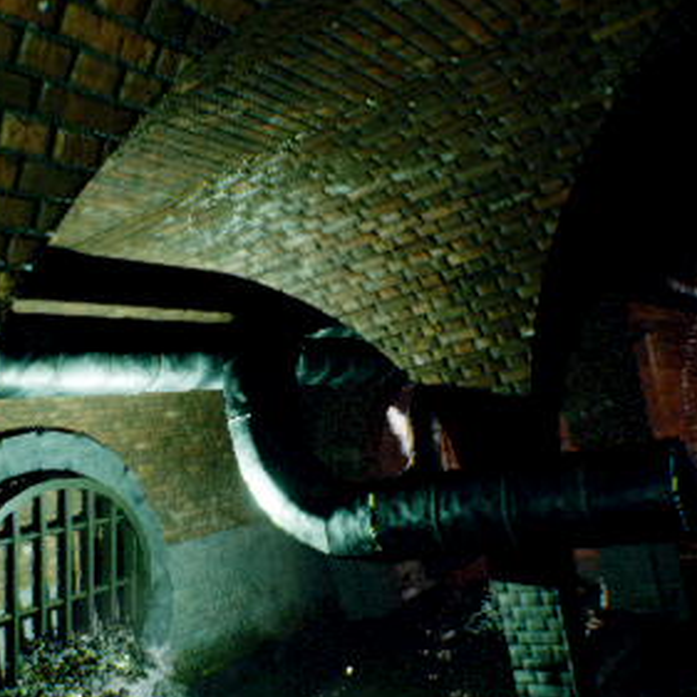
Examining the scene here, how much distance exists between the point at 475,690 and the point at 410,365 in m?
5.56

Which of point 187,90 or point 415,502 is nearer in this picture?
point 187,90

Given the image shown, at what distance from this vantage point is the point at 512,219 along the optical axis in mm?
5012

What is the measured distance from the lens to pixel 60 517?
743cm

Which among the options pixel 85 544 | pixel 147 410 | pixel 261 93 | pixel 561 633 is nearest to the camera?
pixel 261 93

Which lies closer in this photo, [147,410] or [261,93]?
[261,93]

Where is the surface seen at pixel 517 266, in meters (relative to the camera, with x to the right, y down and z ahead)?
(1.02, -0.49, 5.22)

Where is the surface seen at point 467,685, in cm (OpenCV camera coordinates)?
(143, 420, 980)

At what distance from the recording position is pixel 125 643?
811 centimetres

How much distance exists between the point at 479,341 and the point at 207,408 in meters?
5.03

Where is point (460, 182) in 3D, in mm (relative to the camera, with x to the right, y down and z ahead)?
(613, -948, 4852)

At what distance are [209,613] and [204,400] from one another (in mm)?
2687

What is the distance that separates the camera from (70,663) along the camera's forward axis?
743 cm

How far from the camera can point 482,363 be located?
223 inches

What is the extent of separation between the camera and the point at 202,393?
9.57 meters

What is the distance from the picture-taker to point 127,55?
201 cm

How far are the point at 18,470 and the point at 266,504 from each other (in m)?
2.68

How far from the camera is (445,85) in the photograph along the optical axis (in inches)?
165

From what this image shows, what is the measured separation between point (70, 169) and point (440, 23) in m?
2.17

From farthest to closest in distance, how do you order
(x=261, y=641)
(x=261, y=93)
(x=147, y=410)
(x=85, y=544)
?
1. (x=261, y=641)
2. (x=147, y=410)
3. (x=85, y=544)
4. (x=261, y=93)

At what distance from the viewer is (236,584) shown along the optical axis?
1015cm

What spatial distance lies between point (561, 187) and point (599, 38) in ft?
3.16

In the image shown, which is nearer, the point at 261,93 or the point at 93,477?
the point at 261,93
